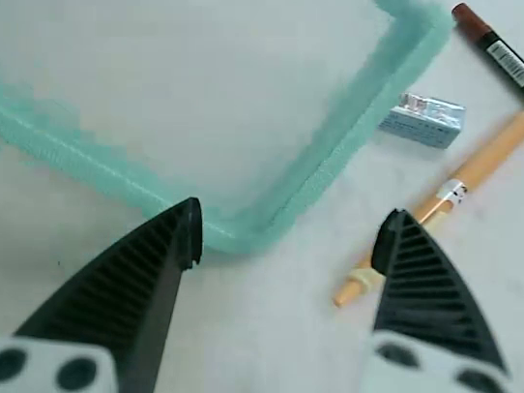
### Ignore everything else; how wide is the eraser, in centimeters? Roughly is fine. Answer in JSON.
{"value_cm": 2}

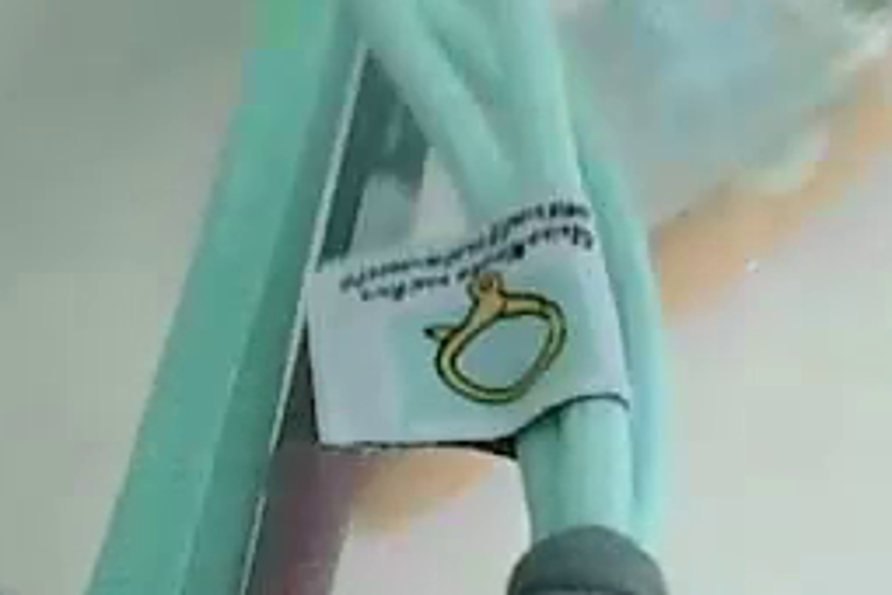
### Ignore everything else; how wide is the white label, in centimeters? Roughly is fine. Answer in JSON.
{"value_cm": 2}

